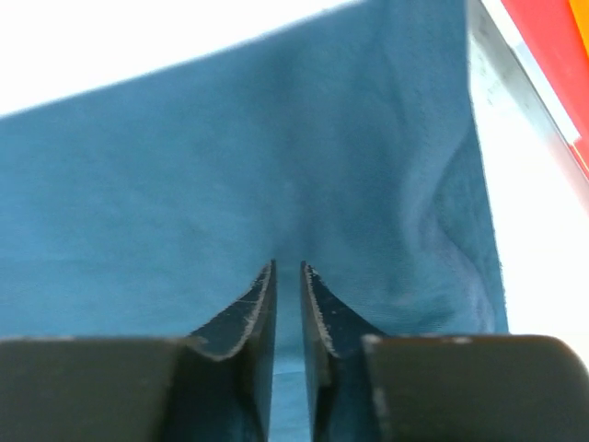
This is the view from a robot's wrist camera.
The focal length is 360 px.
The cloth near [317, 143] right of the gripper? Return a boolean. true
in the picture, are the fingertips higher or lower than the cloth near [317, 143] In the picture, the fingertips appear lower than the cloth near [317, 143].
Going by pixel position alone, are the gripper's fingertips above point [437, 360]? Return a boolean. True.
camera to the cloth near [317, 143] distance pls 5.6 in or so.
